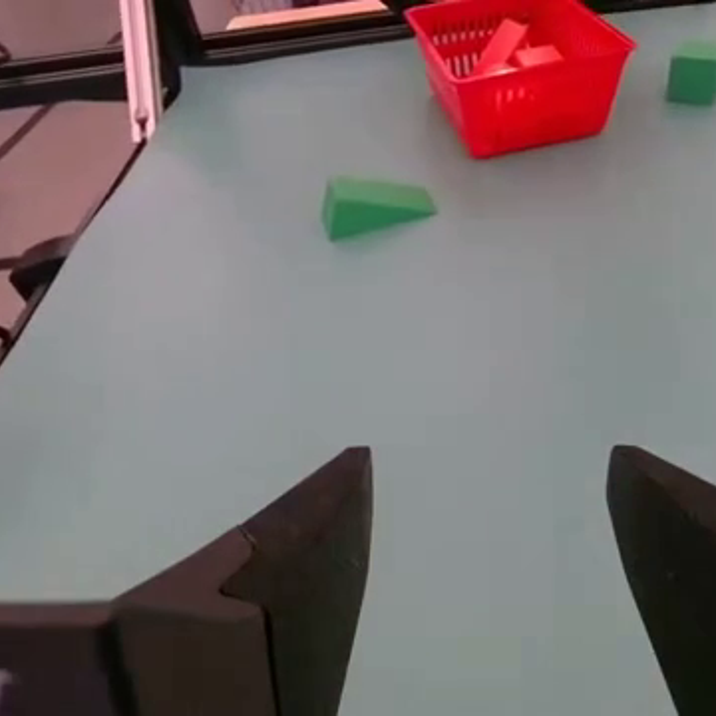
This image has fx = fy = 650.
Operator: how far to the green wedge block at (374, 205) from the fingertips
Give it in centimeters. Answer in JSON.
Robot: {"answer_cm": 26.7}
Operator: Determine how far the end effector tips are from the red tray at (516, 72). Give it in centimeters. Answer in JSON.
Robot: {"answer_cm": 31.2}
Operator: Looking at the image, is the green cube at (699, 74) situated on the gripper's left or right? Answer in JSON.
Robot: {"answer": "right"}
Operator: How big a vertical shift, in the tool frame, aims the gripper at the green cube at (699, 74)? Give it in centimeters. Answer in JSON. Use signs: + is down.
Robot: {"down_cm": -8.3}
